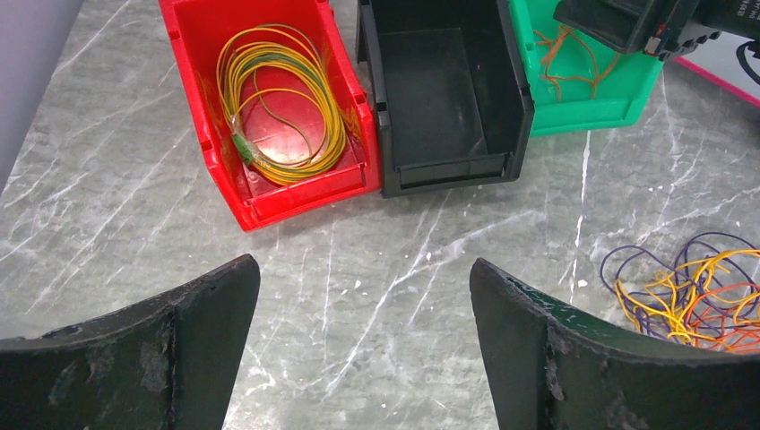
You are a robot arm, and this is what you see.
Question: How far left or right should I steer the arm to line up with the black bin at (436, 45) (millimetres)? Leave out the unit. Positive means right.
Answer: 61

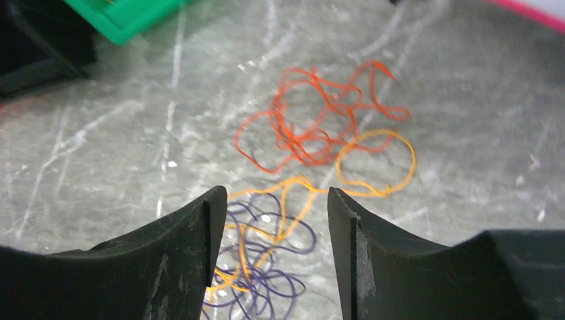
Question: How far left or right should I steer the arm to line up with the green bin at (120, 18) (millimetres)? Leave out the unit. Use signs: + is right.
Answer: -145

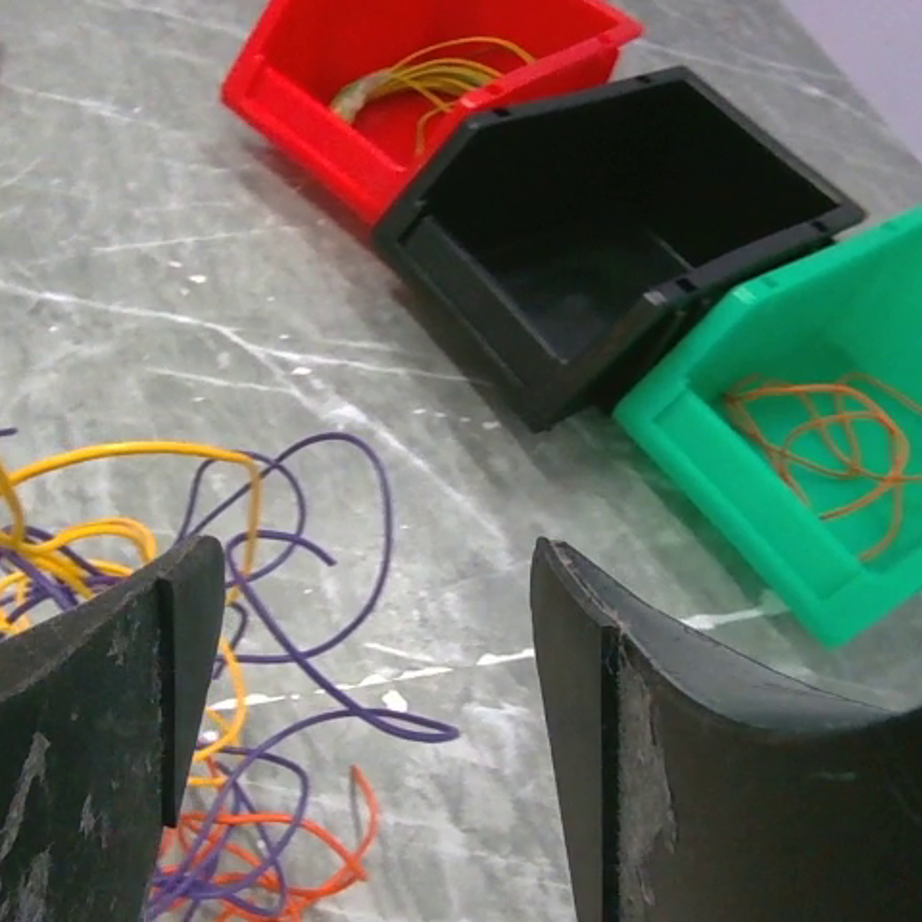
Question: How far left or right should I steer the arm to line up with the black bin at (609, 200) (millimetres)? Leave out the unit. Count right as positive.
Answer: 113

